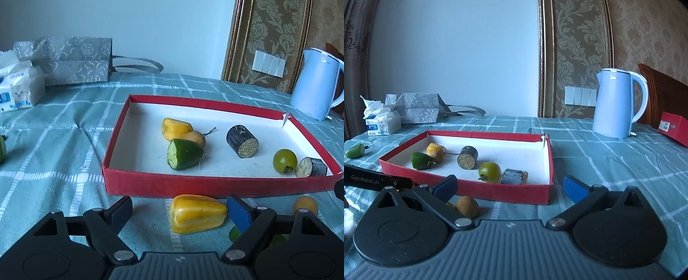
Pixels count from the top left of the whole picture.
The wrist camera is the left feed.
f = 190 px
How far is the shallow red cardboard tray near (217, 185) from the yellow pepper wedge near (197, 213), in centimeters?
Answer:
4.0 centimeters
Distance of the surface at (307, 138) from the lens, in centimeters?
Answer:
28.1 centimeters
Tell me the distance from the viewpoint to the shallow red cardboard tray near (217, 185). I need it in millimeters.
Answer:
166 millimeters
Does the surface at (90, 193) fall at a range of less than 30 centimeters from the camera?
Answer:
yes
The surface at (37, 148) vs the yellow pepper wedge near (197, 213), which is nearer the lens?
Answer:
the yellow pepper wedge near (197, 213)
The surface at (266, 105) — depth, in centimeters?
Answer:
48.0 centimeters
